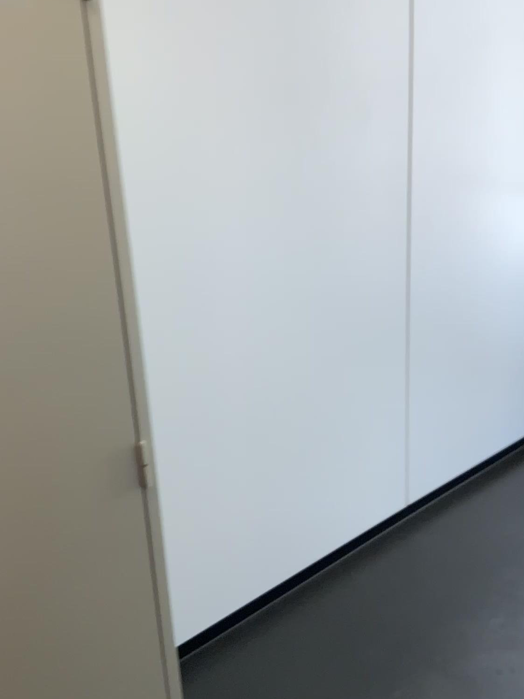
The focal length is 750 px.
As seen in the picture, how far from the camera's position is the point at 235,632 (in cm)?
231

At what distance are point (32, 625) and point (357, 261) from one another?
4.93 ft

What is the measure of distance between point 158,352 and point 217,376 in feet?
0.77

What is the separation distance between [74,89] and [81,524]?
0.71m

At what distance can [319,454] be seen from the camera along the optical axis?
246 cm

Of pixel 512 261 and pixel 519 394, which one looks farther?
pixel 519 394

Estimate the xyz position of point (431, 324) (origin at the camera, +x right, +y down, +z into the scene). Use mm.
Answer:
(619, -92, 2722)

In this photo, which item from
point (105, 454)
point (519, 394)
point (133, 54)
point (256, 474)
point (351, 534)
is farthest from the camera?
point (519, 394)

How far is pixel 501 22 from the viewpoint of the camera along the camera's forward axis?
263cm

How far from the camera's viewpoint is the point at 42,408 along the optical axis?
120cm

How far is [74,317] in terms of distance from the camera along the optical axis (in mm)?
1204

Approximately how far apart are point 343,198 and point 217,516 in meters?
1.03

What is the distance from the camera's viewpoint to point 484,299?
2.93 meters

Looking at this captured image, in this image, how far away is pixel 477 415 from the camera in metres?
3.08

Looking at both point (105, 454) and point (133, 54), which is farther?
point (133, 54)

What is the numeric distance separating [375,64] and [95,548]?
1651 mm

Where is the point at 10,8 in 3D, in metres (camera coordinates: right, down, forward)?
(-0.34, -0.47, 1.04)

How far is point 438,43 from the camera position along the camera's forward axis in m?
2.43

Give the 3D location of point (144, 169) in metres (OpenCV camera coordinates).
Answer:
(-0.28, -0.42, 1.78)

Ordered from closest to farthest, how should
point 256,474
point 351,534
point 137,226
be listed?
point 137,226
point 256,474
point 351,534

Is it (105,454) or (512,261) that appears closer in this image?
(105,454)

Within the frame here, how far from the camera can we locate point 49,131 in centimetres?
111

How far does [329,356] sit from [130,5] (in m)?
1.19
